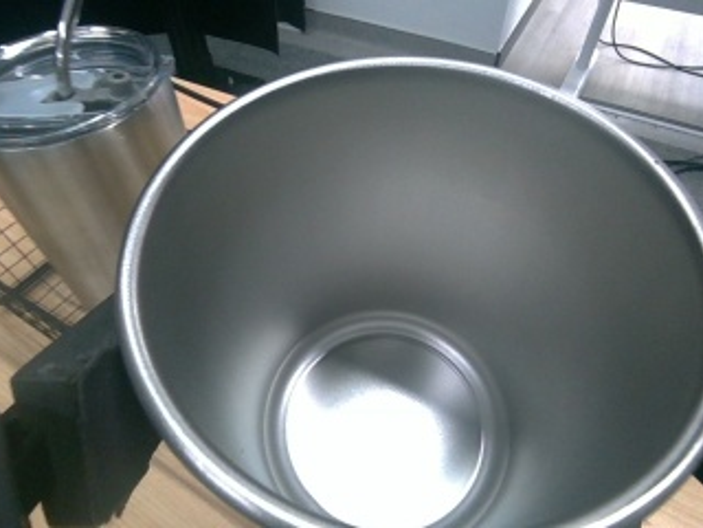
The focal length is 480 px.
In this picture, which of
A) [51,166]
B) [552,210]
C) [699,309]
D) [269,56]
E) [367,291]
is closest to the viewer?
[699,309]

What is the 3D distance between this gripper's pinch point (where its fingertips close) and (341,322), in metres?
0.019

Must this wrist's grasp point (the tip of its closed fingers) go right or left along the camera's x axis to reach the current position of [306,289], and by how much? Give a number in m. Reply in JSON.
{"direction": "left", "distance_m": 0.021}

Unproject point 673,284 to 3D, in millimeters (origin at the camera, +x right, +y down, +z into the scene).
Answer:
(50, 3, 73)

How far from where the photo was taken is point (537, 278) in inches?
3.80

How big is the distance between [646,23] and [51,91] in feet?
7.661

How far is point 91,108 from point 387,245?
14.7 cm

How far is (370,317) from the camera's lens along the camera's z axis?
0.123 metres

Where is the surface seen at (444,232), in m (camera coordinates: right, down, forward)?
(0.021, -0.007, 0.105)

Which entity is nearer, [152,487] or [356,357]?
[356,357]

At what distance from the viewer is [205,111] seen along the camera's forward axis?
0.465 meters

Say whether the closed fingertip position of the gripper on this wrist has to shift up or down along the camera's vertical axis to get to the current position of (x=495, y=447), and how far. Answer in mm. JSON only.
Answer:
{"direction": "down", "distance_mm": 33}

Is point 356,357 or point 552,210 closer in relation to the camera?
point 552,210

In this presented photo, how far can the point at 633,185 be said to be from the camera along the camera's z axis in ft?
0.257

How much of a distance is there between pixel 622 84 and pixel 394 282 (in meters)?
1.871

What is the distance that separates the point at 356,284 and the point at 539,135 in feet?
0.173

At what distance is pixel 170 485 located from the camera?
25.4 centimetres

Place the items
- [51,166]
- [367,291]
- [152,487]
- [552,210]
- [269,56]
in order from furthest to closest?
[269,56] > [152,487] > [51,166] > [367,291] > [552,210]

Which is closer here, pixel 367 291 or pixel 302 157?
pixel 302 157

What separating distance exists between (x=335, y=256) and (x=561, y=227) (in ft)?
0.156

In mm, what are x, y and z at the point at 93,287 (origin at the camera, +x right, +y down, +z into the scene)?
(-129, 11, 240)

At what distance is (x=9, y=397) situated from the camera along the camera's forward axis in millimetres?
286

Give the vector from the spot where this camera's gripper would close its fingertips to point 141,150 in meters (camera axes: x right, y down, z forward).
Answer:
(-0.098, -0.054, 0.088)

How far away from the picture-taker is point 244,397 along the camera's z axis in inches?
3.78

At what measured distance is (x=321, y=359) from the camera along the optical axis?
0.120 m

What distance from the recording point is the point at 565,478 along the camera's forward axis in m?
0.080

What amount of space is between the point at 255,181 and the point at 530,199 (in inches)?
2.09
